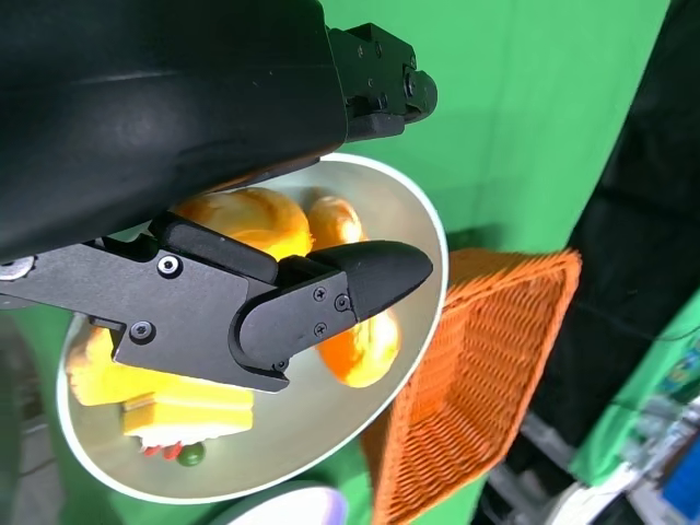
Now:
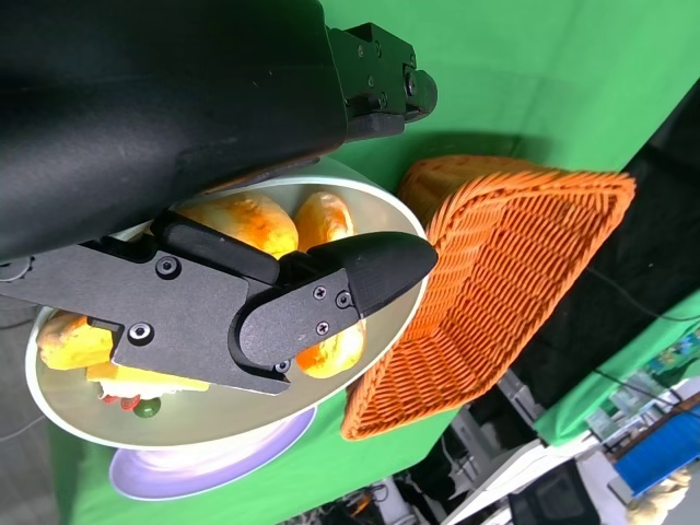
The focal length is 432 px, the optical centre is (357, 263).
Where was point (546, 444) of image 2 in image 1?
[587, 485]
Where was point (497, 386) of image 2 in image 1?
[521, 436]
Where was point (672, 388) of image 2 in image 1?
[691, 404]
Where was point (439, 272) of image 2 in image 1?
[432, 356]
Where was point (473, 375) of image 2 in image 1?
[487, 443]
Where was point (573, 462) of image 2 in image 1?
[624, 495]
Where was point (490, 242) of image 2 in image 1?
[472, 317]
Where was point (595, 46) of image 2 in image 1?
[516, 146]
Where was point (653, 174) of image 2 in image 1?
[612, 208]
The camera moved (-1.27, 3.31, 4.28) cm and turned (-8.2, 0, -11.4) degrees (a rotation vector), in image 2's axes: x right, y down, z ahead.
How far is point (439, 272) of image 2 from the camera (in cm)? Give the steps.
In image 1: (432, 356)
Lens distortion: small
With the camera's turn undone = (432, 356) rotated by (8.2, 0, 11.4) degrees = (417, 306)
Parallax in y = 306 − 272 = 34 px
Pixels from centre = 306 − 263 = 43 px
Depth = (focal length × move down − pixels from centre × move ahead) ÷ parallax = (432 × 3.31 − 43 × 4.28) ÷ 34 = (1429.92 − 184.04) ÷ 34 = 1245.88 ÷ 34 = 36.6 cm
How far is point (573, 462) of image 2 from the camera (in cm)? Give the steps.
In image 1: (624, 495)
Lens distortion: small
With the camera's turn undone = (624, 495) rotated by (8.2, 0, 11.4) degrees = (564, 464)
Parallax in x = 564 − 573 = -9 px, too small to triangulate
Estimated depth ≈ 163.4 cm
